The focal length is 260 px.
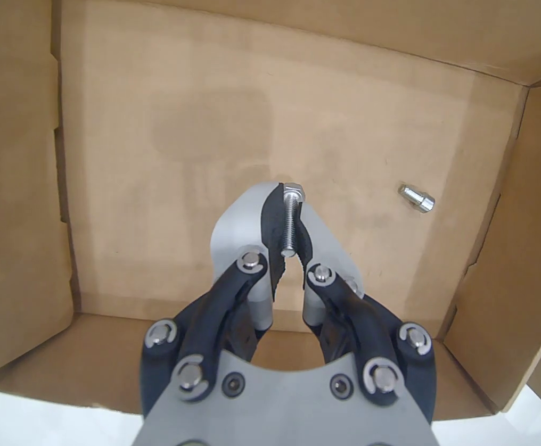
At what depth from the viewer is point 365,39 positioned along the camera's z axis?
132 millimetres

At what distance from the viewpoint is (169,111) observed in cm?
14.7

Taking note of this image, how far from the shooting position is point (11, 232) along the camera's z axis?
13.2cm

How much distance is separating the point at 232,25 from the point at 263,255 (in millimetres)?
128

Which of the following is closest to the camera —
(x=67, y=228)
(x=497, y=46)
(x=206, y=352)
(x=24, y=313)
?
(x=206, y=352)

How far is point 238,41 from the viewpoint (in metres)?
0.136

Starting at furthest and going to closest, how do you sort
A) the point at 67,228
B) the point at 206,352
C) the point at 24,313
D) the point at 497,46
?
the point at 67,228 → the point at 24,313 → the point at 497,46 → the point at 206,352

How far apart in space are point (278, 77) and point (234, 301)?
12.5 cm

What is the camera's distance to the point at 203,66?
14.0 cm

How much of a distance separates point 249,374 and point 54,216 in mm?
159

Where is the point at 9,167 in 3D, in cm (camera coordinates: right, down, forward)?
(-13.1, -2.7, 12.5)

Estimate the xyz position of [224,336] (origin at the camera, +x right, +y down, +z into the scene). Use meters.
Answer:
(-0.013, 0.033, 0.077)

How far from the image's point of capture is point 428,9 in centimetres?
10.6

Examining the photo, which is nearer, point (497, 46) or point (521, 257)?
point (497, 46)

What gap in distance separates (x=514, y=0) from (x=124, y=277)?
26.5 cm

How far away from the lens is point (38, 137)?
5.34 inches

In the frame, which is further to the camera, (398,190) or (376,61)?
(398,190)

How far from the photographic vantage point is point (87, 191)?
0.528 ft

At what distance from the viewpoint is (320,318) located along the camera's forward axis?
91 millimetres

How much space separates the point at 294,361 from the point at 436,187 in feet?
0.508

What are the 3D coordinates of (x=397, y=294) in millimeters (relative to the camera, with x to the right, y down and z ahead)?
(97, 55, 192)

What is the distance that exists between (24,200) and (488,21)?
0.254 metres
